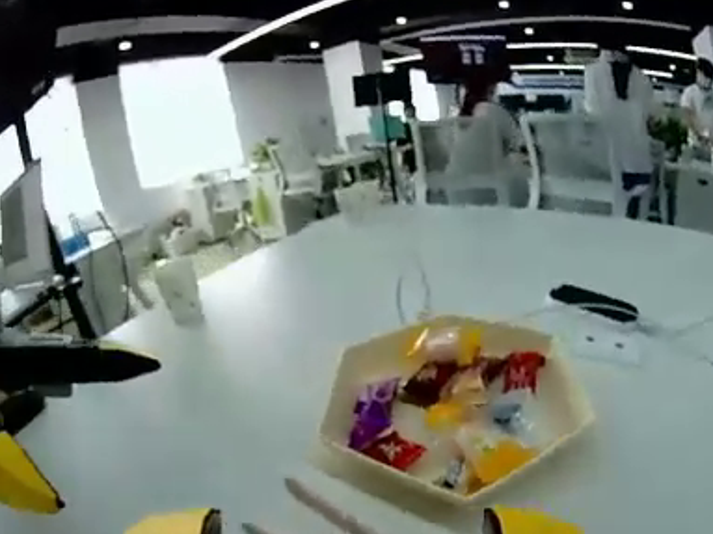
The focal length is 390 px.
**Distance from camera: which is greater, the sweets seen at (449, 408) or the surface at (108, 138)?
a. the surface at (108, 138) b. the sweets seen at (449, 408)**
a

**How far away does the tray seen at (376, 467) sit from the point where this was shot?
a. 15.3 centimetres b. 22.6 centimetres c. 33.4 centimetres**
b

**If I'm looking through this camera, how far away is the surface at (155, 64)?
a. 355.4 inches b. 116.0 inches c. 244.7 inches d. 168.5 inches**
d

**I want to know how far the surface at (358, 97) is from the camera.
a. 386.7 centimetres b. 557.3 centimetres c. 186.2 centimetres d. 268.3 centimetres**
a

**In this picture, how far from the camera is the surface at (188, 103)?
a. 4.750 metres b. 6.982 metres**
a

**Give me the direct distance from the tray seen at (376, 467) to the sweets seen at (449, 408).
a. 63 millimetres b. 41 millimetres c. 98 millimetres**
a

